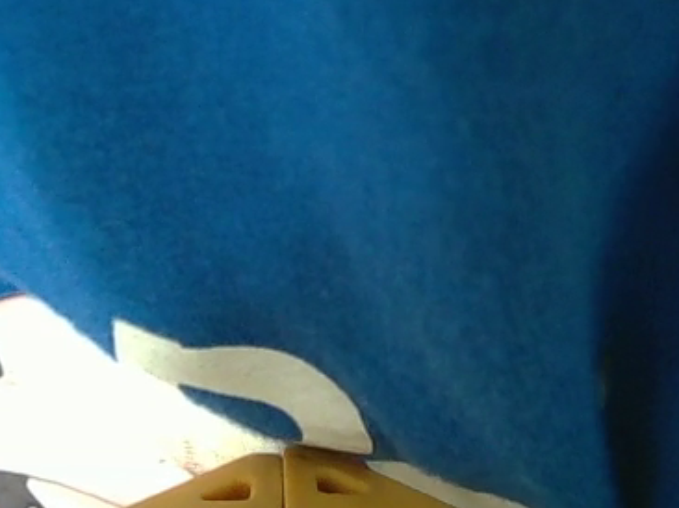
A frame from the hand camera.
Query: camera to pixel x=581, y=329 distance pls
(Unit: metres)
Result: 0.065 metres
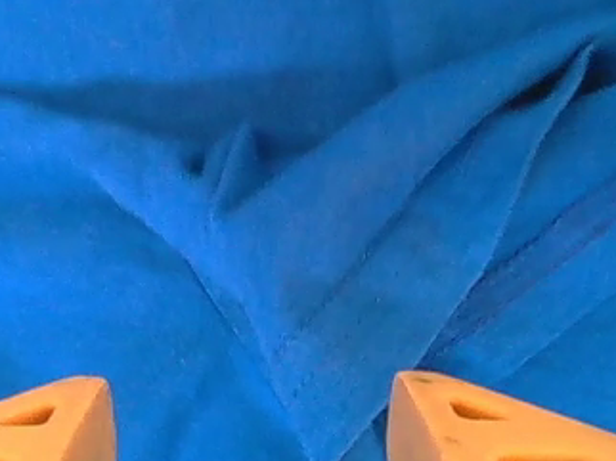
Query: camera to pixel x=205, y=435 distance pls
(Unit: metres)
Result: 0.203 metres
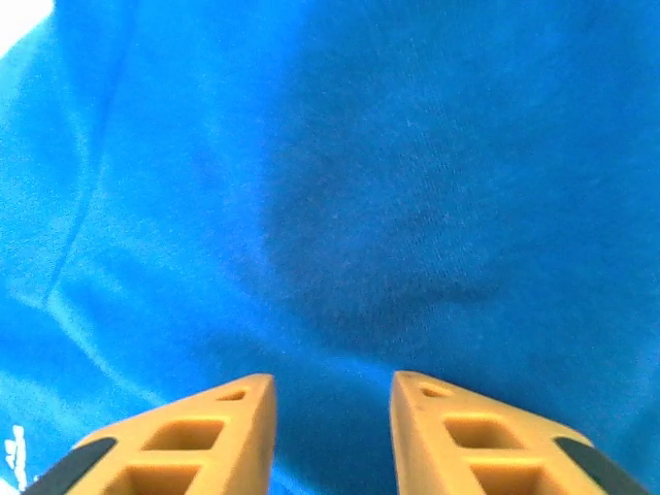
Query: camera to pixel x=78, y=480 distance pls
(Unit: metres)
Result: 0.055 metres
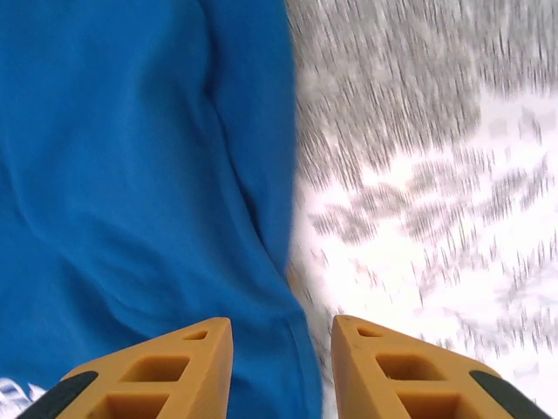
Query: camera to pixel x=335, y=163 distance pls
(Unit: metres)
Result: 0.167 metres
